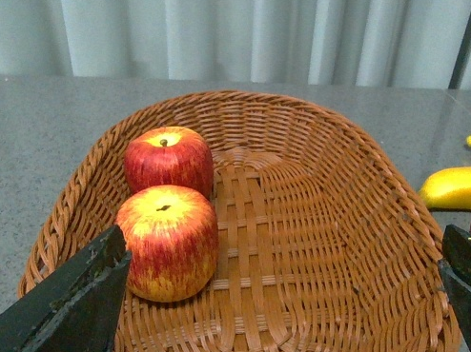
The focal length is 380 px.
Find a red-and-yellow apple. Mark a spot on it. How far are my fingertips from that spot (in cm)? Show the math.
Where the fingertips would meet: pixel (276, 231), depth ~ 10.2 cm
Red-and-yellow apple: pixel (170, 155), depth ~ 28.6 cm
Forward = object depth - fingertip depth = 28.6 - 10.2 = 18.4 cm
Right of the fingertips ~ -6.3 cm
Down from the fingertips ~ -1.8 cm
Total distance = sqrt(forward**2 + right**2 + down**2) = sqrt(18.4**2 + (-6.3)**2 + (-1.8)**2) = 19.5 cm
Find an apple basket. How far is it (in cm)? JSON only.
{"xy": [326, 283], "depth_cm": 26.3}
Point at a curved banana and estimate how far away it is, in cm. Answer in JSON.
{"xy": [460, 188], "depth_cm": 34.5}
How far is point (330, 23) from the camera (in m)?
0.60
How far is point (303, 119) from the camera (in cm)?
39.2
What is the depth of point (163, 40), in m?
0.64
